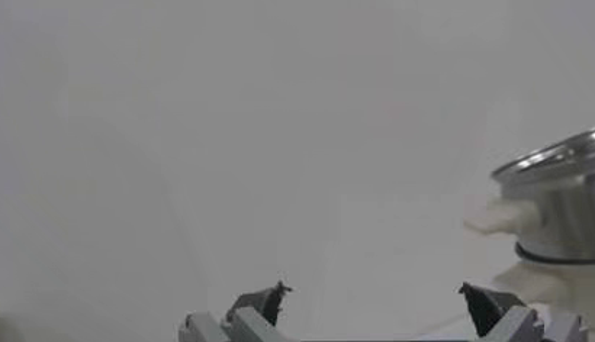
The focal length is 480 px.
<question>Which is farther from the spot the photo was taken from, the surface at x=547, y=157 or the surface at x=285, y=152?</question>
<answer>the surface at x=285, y=152</answer>
<question>Is the surface at x=232, y=207 at less than 10 inches from the camera?</question>
<answer>nope</answer>
<question>Range to the surface at x=259, y=249 in inches?</question>
<answer>27.4 inches</answer>
